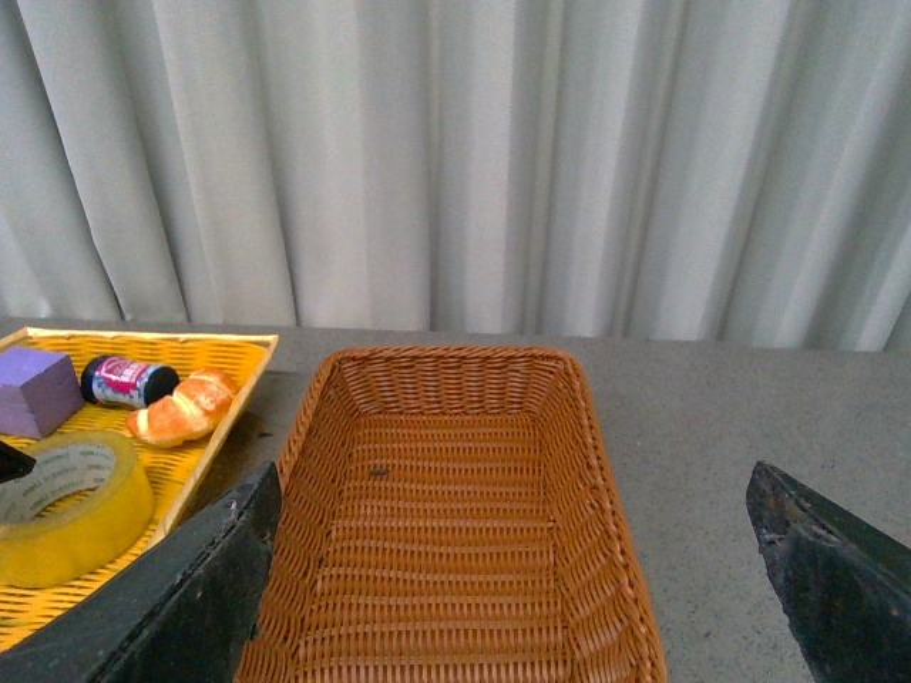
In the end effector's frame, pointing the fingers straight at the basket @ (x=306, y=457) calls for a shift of 124 millimetres to the left and 222 millimetres down.
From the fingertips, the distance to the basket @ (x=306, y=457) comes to 363 millimetres.
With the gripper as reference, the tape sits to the left.
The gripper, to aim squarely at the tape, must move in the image down.
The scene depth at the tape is 381 millimetres.
